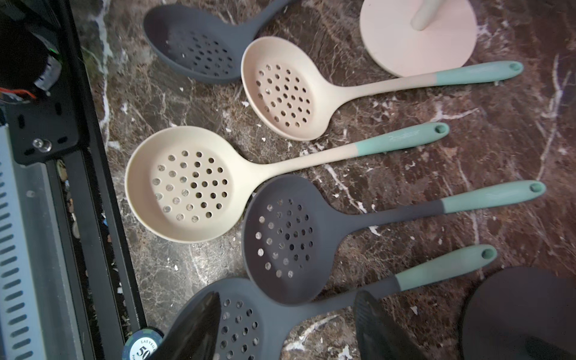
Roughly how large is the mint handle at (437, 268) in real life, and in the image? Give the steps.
True size ≈ 10.7 cm
Opposite edges: (397, 282), (496, 250)
Apparent size = √((496 - 397)² + (282 - 250)²) = 104 px
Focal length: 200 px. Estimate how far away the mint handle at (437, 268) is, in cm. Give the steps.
Depth = focal length × true size / apparent size = 200 × 10.7 / 104 = 20.6 cm
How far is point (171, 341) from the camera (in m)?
0.064
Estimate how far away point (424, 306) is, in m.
0.202
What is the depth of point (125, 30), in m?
0.245
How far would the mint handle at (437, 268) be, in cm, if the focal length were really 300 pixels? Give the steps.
Depth = focal length × true size / apparent size = 300 × 10.7 / 104 = 30.9 cm
